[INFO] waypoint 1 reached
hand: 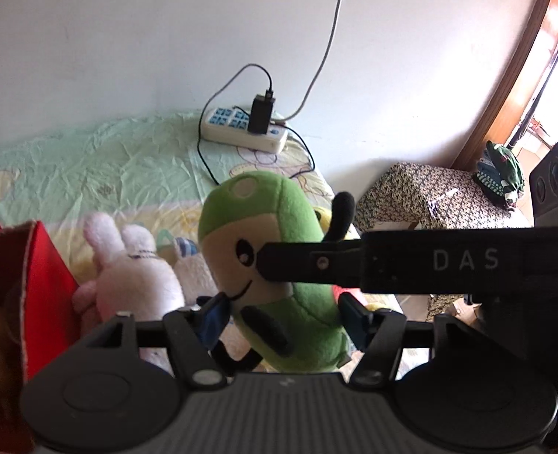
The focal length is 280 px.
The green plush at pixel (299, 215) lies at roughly 13 centimetres from the camera.
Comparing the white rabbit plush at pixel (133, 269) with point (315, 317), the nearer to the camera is point (315, 317).
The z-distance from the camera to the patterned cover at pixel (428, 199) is 76 centimetres.
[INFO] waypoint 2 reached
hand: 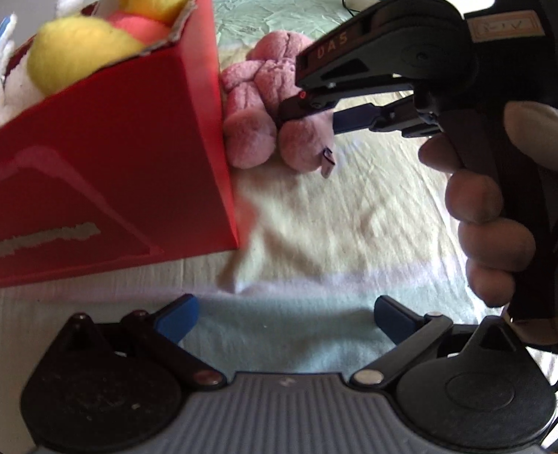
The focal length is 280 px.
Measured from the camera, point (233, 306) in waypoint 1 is 13 centimetres away.
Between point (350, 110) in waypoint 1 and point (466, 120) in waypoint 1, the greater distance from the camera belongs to point (466, 120) in waypoint 1.
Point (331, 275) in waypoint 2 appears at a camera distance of 16 centimetres.
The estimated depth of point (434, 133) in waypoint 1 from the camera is 88 centimetres.
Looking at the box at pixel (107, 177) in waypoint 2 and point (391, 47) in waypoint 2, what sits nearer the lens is point (391, 47) in waypoint 2.
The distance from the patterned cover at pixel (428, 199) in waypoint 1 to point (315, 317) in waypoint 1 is 79 centimetres.
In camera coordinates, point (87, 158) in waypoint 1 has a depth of 40 centimetres.
